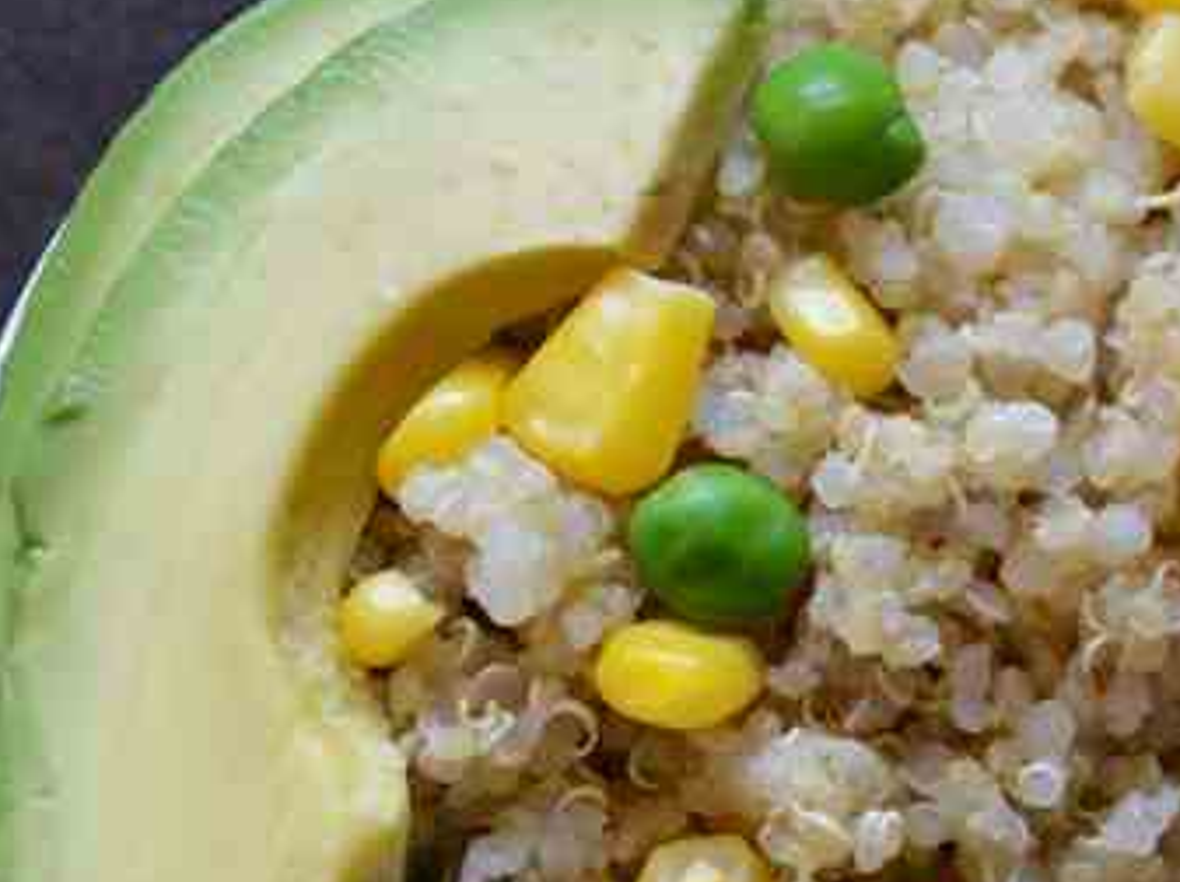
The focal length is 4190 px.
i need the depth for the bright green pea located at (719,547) About 187 millimeters
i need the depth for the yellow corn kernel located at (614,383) About 189 millimeters
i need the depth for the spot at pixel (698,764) About 191 millimeters
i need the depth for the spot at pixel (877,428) About 191 millimeters
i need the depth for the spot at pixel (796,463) About 193 millimeters
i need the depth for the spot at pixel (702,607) About 189 millimeters
